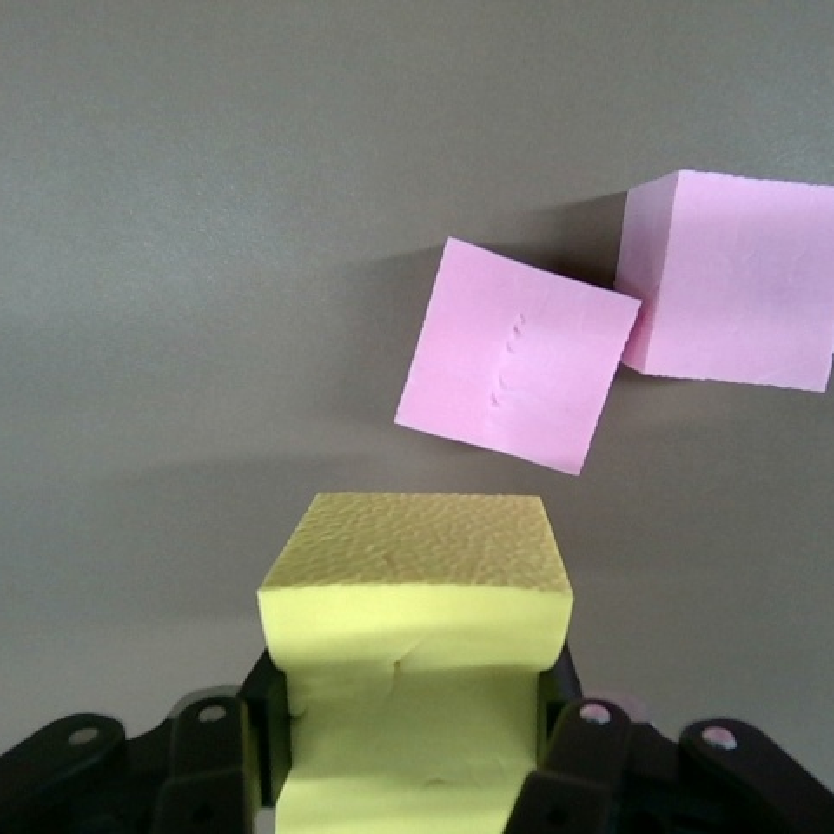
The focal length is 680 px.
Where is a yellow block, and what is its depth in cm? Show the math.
Position in the image: (416, 608)
Endpoints: (277, 663), (551, 663)
Size in the image = 551 − 277 = 274 px
Physical size ≈ 5.5 cm
Distance from the camera = focal length × physical size ÷ size in the image = 680 × 5.5 ÷ 274 = 13.6 cm
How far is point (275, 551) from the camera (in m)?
0.29
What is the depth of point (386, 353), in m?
0.27
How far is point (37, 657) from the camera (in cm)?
30.1
